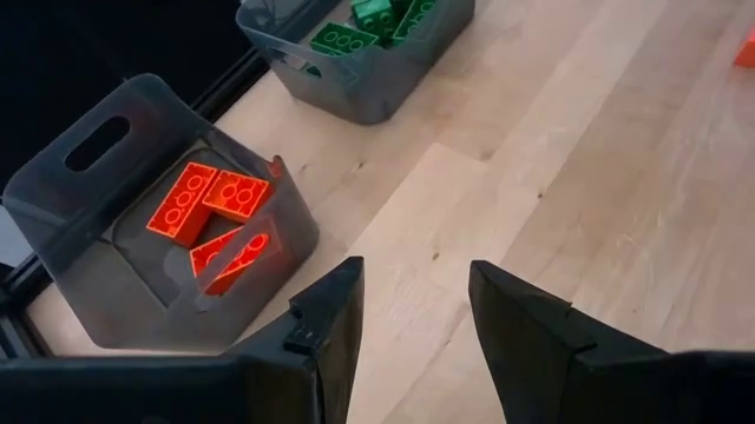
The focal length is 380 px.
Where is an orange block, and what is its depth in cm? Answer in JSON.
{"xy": [179, 218], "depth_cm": 28.9}
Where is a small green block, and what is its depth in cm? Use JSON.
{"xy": [339, 40], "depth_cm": 34.8}
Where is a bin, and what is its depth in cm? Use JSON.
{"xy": [85, 193], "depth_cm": 31.1}
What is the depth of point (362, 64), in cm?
27.3
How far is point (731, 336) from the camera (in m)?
0.202
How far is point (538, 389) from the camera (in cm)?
6.8
